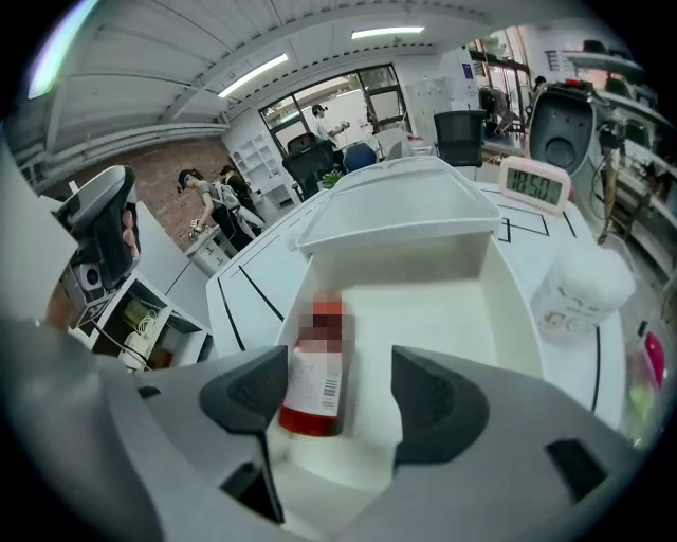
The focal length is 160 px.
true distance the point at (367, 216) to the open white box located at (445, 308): 4.7 inches.
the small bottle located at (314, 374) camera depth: 3.7 inches.
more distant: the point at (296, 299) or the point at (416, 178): The point at (416, 178).
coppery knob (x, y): Not visible.
